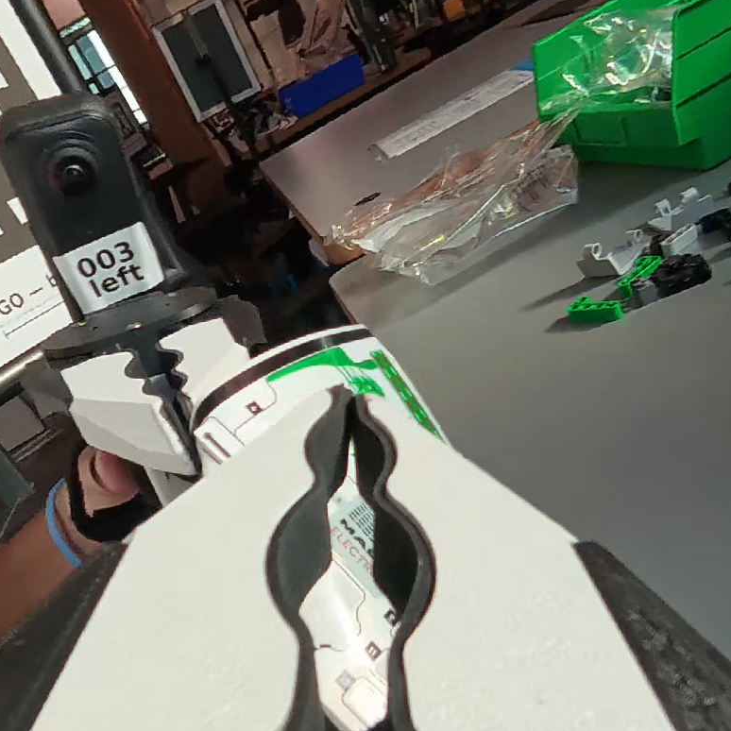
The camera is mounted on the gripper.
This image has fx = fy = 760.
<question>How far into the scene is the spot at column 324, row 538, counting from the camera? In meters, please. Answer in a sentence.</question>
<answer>From the lens, the spot at column 324, row 538 is about 0.113 meters away.</answer>
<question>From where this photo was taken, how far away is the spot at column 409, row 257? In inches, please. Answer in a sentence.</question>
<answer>Along the camera's viewing axis, the spot at column 409, row 257 is 24.0 inches out.</answer>
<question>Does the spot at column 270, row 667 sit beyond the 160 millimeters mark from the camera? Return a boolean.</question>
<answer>false</answer>
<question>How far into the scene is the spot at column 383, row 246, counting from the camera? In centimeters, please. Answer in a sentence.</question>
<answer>In camera coordinates, the spot at column 383, row 246 has a depth of 63.1 centimeters.</answer>
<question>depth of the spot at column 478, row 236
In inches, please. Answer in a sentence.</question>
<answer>In camera coordinates, the spot at column 478, row 236 has a depth of 23.0 inches.</answer>
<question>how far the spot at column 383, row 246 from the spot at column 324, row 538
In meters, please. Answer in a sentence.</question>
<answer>The segment joining the spot at column 383, row 246 and the spot at column 324, row 538 has a length of 0.530 meters.</answer>
